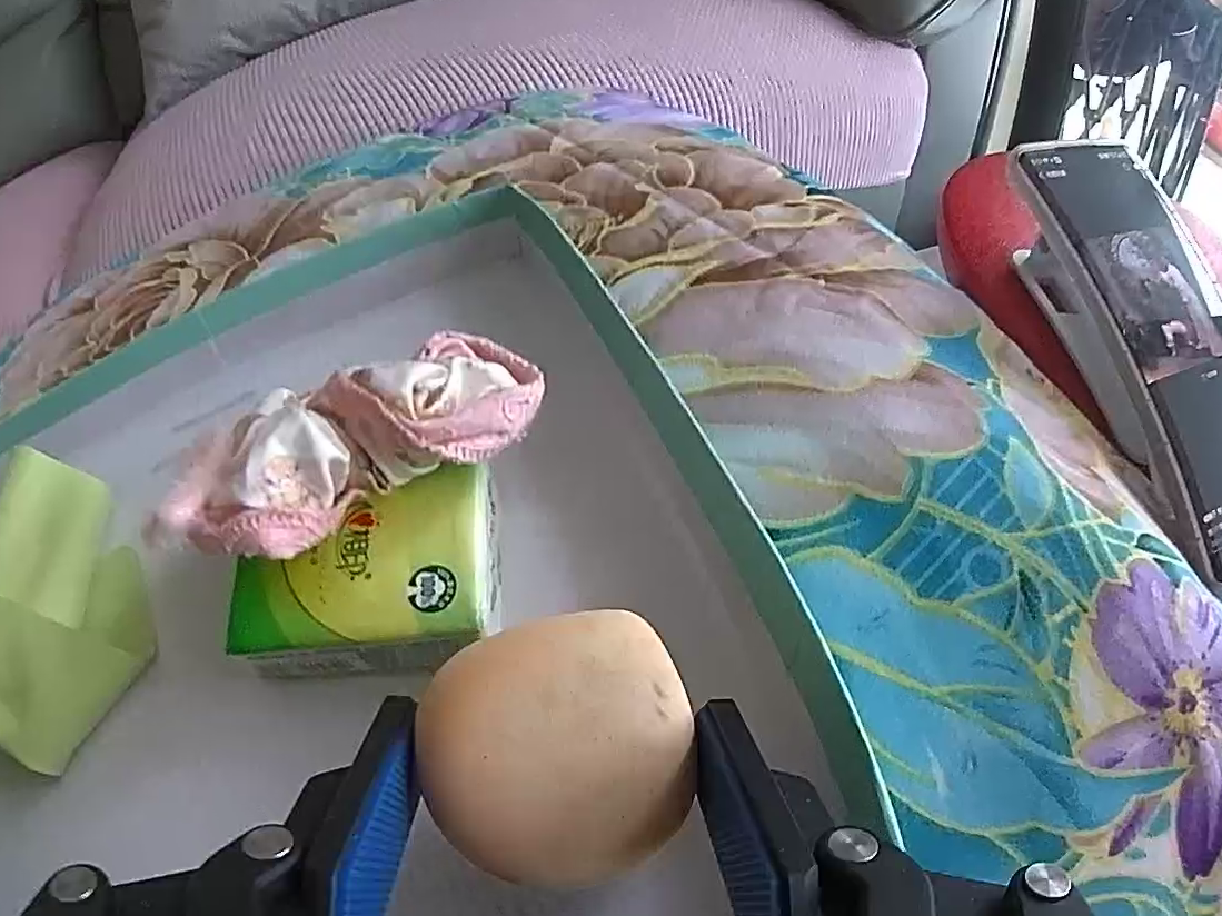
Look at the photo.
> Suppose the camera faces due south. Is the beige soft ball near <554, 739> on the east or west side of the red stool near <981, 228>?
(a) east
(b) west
(a)
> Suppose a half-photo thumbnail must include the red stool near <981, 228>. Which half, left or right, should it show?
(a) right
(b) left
(a)
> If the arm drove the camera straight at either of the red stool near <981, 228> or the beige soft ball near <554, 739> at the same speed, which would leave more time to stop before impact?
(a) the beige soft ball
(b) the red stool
(b)
